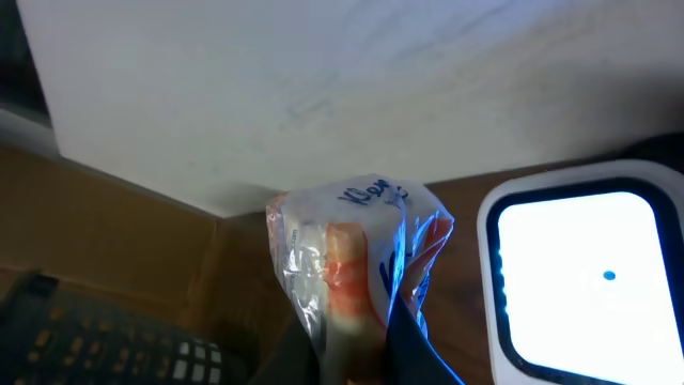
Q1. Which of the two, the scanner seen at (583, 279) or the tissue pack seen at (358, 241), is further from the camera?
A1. I think the scanner.

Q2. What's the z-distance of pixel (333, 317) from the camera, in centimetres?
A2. Close to 6.7 centimetres.

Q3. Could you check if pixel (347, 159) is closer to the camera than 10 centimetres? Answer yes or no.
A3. No

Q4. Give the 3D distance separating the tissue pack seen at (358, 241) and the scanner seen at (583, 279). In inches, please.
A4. I get 5.1 inches.

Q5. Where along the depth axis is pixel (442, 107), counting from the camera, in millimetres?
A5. It's roughly 230 millimetres from the lens.

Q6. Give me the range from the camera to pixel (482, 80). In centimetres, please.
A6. About 19.9 centimetres.

